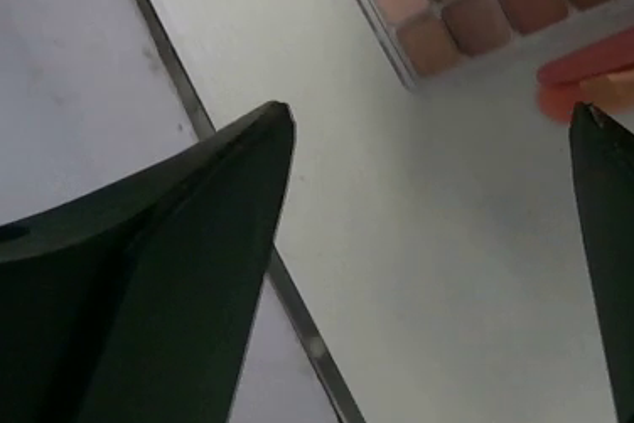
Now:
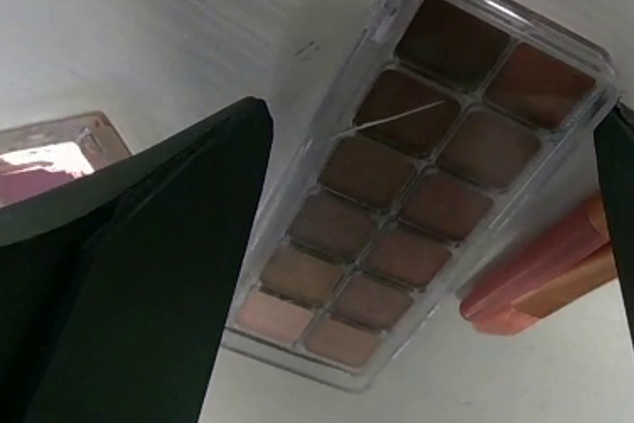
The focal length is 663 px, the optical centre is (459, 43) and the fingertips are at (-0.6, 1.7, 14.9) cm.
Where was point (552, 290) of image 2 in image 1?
[620, 87]
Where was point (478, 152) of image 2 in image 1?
out of view
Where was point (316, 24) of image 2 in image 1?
out of view
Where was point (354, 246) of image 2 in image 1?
out of view
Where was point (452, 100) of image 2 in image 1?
out of view
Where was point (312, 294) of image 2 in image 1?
out of view
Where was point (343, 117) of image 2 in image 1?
out of view
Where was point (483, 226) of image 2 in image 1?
[607, 7]
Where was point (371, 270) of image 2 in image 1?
out of view
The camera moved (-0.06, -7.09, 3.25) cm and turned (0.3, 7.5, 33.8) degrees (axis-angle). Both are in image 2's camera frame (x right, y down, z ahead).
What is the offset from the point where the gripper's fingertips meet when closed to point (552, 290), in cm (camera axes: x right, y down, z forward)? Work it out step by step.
In image 1: (620, 87)
Lens distortion: small
With the camera's turn undone = (620, 87) rotated by (-0.3, -7.5, -33.8) degrees = (534, 19)
Shift in y = 19 - 290 = -271 px
Pixels from centre = 19 - 43 = -24 px
Depth = (focal length * move down - pixels from centre * move ahead) / shift = (663 * (-7.09) - (-24) * 3.25) / (-271) = (-4700.67 - (-78)) / (-271) = -4622.67 / (-271) = 17.1 cm
Right of the camera = (x - centre x) * depth / focal length = (552 - 459) * 17.1 / 663 = 2.4 cm
Down from the camera = (y - centre y) * depth / focal length = (290 - 43) * 17.1 / 663 = 6.4 cm
Offset = (right, down, depth) - fingertips = (2.4, 6.4, 17.1) - (-0.6, 1.7, 14.9) = (3.0, 4.7, 2.2) cm
Between the fingers? no
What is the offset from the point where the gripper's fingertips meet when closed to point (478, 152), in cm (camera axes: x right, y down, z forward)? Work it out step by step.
In image 1: out of view, so can't triangulate
Depth by eye ~ 15.1 cm
Right of the camera = (x - centre x) * depth / focal length = (478 - 459) * 15.1 / 663 = 0.4 cm
Down from the camera = (y - centre y) * depth / focal length = (152 - 43) * 15.1 / 663 = 2.5 cm
Offset = (right, down, depth) - fingertips = (0.4, 2.5, 15.1) - (-0.6, 1.7, 14.9) = (1.0, 0.8, 0.2) cm
Between the fingers? yes
